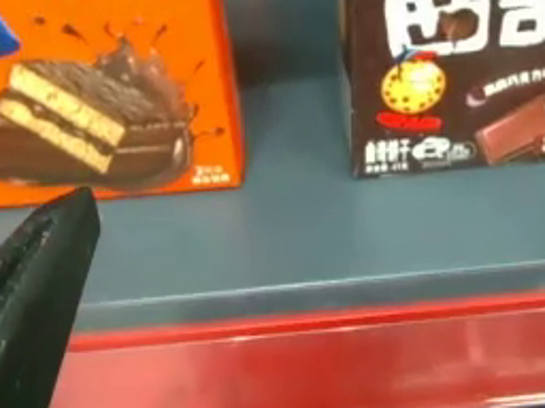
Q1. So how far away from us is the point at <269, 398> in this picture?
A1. ~23.1 centimetres

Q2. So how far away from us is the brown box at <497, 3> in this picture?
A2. ~21.9 centimetres

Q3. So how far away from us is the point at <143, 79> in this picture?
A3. ~23.4 centimetres

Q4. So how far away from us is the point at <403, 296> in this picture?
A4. ~22.7 centimetres

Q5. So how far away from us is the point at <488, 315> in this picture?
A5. ~22.3 centimetres

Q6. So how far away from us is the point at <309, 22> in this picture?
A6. ~36.3 centimetres

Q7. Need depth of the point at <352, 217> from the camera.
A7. ~25.2 centimetres

